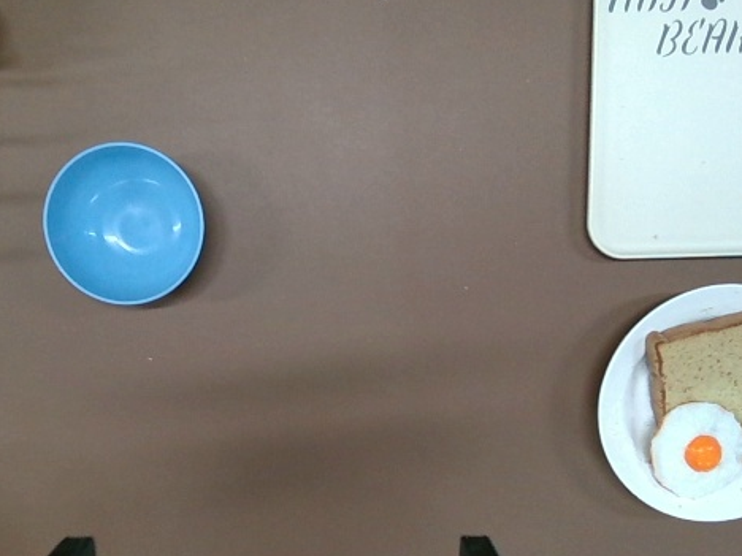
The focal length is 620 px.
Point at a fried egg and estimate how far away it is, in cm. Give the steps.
Location: (699, 444)
Endpoints: (676, 492), (721, 407)
Size in pixels = sqrt((721 - 676)^2 + (492 - 407)^2) = 96 px
Actual size ≈ 8.9 cm
Distance = focal length * actual size / size in pixels = 620 * 8.9 / 96 = 57.5 cm
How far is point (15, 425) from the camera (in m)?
0.585
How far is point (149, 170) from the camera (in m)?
0.527
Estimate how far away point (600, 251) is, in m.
0.561
